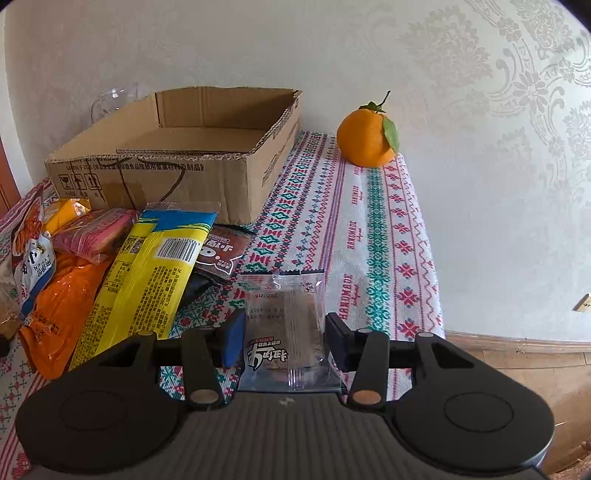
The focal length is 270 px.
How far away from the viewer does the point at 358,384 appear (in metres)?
0.062

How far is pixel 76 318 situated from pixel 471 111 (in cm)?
56.3

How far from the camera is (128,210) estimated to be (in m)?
0.219

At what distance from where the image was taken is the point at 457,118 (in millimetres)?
350

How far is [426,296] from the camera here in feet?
0.638

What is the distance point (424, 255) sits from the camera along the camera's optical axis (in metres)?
0.230

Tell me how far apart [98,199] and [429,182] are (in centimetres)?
50.2

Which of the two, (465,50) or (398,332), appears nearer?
(398,332)

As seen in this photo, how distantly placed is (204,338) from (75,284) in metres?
0.149

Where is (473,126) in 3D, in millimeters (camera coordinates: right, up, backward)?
(313, 213, -347)

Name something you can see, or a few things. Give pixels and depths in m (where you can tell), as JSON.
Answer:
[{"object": "tablecloth", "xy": [369, 221], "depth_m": 0.264}, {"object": "clear snack pouch", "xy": [286, 332]}, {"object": "whole orange", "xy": [365, 138], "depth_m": 0.318}]

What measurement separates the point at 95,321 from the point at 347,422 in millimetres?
162

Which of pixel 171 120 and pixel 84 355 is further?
pixel 171 120

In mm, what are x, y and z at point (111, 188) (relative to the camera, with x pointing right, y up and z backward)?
(-166, 61, -218)

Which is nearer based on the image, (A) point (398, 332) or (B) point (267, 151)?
(A) point (398, 332)

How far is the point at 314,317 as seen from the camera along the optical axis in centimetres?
13.2

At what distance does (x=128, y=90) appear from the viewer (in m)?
0.365

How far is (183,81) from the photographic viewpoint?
402 millimetres
